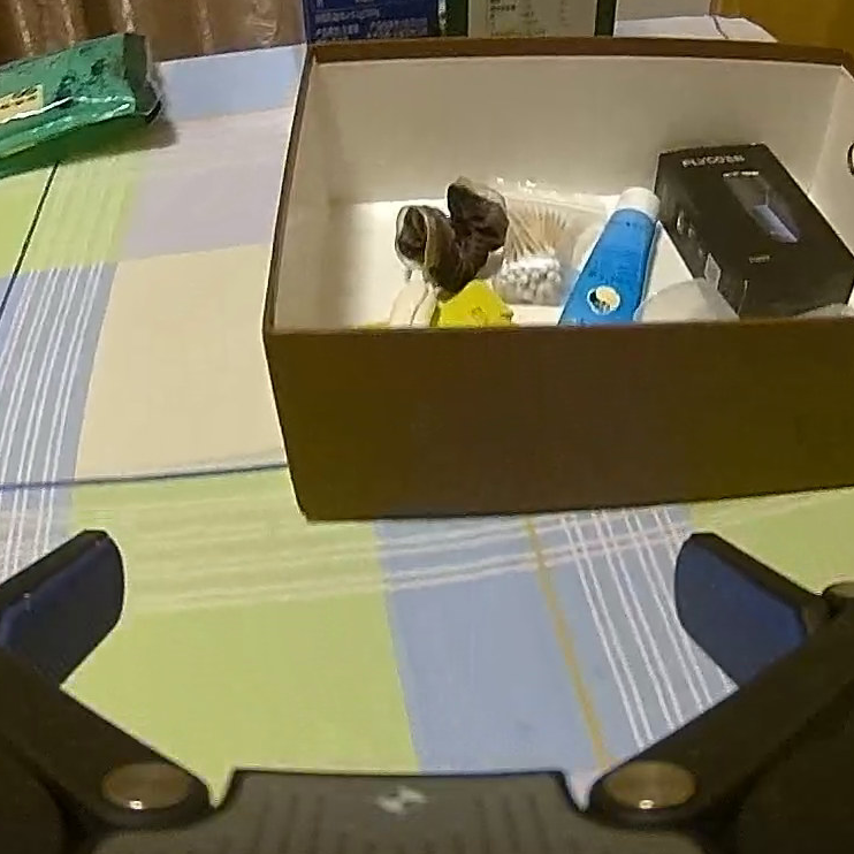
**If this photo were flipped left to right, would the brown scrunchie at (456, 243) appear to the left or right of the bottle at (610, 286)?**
right

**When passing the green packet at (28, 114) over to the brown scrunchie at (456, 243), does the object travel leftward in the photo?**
no

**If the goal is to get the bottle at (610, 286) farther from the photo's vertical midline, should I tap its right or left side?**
left

